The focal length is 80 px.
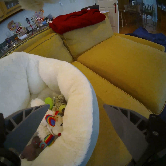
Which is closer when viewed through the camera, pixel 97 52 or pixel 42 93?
pixel 42 93

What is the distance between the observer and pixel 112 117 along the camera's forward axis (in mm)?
95

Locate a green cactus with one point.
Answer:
[49,101]

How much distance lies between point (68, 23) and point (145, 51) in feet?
2.20

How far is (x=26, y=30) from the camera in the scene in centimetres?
142.0

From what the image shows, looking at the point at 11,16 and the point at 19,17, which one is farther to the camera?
the point at 19,17

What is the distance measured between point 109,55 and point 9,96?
66.1cm

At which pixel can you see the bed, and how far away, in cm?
[79, 81], 25.7 cm

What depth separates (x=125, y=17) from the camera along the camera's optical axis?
260.0cm

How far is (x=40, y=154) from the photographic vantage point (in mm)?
174

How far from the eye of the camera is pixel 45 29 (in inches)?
28.82

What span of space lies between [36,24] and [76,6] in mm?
1221

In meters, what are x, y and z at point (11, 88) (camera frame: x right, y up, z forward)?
(-0.243, -0.019, 0.236)

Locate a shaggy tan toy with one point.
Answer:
(59, 100)

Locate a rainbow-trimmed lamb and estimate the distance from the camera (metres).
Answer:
(52, 126), 0.198 metres

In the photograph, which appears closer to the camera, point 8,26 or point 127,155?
point 127,155

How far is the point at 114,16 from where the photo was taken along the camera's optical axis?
2046 millimetres

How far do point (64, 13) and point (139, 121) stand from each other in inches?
97.48

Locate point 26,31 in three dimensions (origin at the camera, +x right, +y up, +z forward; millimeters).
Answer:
(-1176, 1110, 1440)

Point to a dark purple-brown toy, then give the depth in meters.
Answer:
[31, 149], 0.199 meters

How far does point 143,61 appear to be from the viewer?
1.709 ft

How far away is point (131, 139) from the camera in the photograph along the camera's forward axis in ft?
0.19
